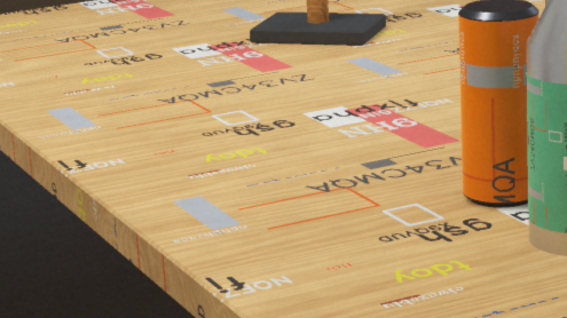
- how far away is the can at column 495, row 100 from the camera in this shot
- The can at column 495, row 100 sits about 1.05 metres away.
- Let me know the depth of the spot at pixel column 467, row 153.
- About 1.07 metres from the camera.
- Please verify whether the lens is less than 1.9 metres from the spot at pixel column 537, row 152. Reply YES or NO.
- YES
